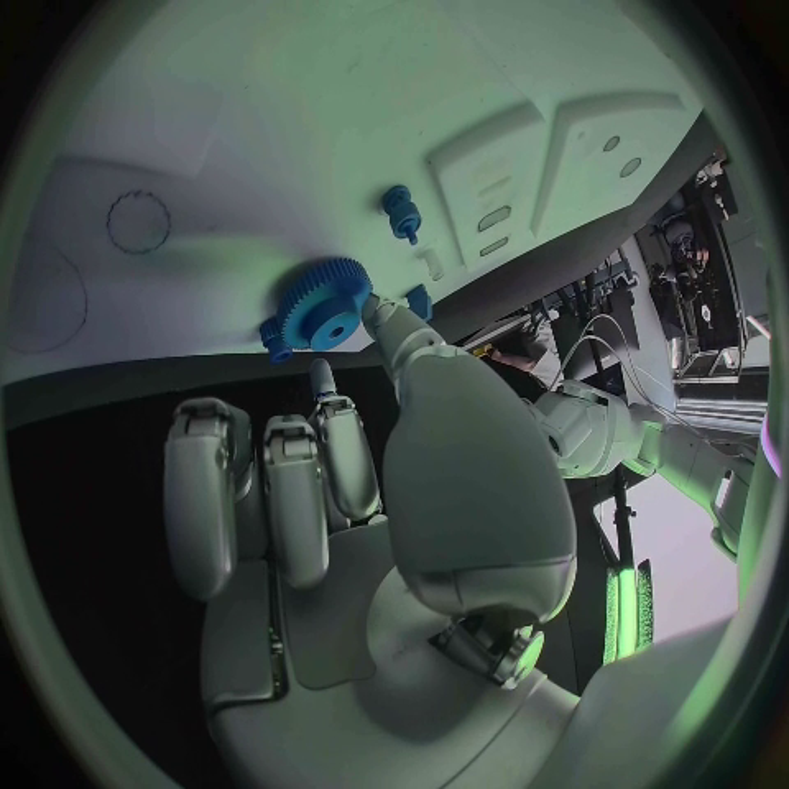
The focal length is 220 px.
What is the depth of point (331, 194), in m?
0.07
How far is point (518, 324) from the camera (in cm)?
132.2
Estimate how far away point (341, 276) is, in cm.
10.7
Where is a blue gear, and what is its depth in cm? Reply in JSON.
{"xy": [319, 311], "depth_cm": 11.5}
